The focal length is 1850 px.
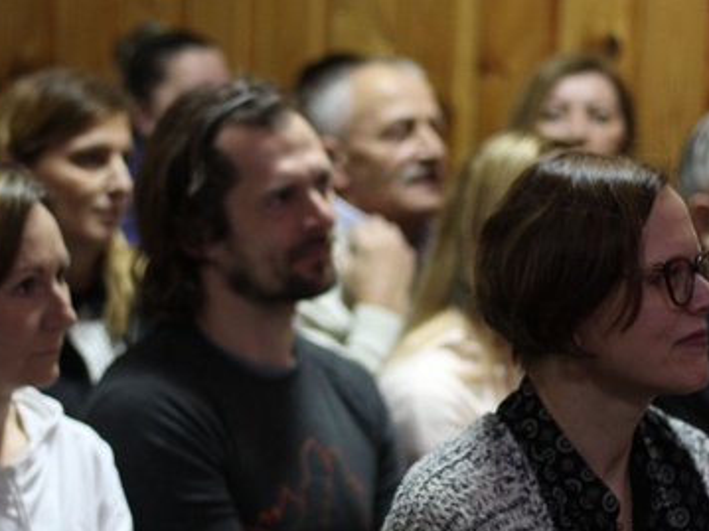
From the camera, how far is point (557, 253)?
1.92m

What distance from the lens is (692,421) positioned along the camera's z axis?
284 centimetres

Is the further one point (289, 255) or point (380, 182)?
point (380, 182)

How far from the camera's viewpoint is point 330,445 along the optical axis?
2.68m

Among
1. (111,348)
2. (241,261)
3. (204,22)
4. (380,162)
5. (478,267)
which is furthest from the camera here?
(204,22)

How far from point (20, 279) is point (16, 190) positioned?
0.11 metres

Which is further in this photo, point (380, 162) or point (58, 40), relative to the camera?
point (58, 40)

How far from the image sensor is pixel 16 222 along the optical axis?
2270mm

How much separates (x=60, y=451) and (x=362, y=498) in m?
0.55

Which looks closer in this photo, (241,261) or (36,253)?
(36,253)

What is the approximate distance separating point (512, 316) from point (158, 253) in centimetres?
96

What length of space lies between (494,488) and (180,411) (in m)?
0.81

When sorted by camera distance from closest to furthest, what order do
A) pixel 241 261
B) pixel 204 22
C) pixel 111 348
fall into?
pixel 241 261 < pixel 111 348 < pixel 204 22

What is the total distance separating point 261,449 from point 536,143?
0.78 meters

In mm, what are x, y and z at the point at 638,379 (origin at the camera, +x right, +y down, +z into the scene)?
(293, 118, 1911)

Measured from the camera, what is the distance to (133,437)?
253 cm

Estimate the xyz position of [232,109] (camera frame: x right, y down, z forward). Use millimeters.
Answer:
(-187, -238, 2835)

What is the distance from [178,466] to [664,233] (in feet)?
2.82

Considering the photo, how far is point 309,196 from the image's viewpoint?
111 inches

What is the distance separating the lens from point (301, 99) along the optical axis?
13.7ft

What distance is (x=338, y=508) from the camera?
2.65m

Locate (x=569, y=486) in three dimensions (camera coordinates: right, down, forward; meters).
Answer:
(0.22, 0.23, 1.88)

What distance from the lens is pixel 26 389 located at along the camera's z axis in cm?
239
